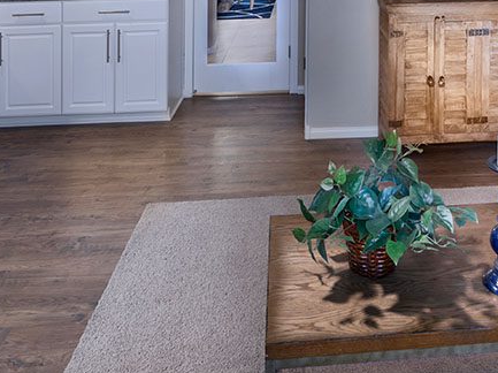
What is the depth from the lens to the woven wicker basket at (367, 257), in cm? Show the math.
Edge pixels: (342, 224), (395, 269)
Actual span across the line of sight ≈ 17.8 cm
Apparent span = √((395 − 342)² + (269 − 224)²) = 70 px
Focal length ≈ 820 px
Depth = focal length × actual span / apparent span = 820 × 17.8 / 70 = 208.5 cm
